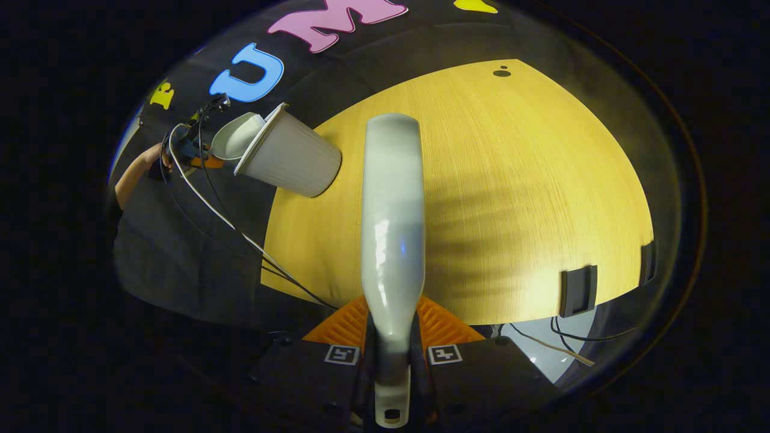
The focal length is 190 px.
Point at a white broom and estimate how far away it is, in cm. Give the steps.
Location: (392, 229)
Edges: (361, 270), (425, 270)
Apparent size = 425 - 361 = 64 px
Physical size ≈ 3.4 cm
Depth = focal length * physical size / apparent size = 190 * 3.4 / 64 = 10.1 cm
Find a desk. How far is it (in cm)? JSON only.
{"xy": [530, 198], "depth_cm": 23.6}
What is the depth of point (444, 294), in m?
0.275
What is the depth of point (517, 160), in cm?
26.0
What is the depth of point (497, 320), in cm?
21.5
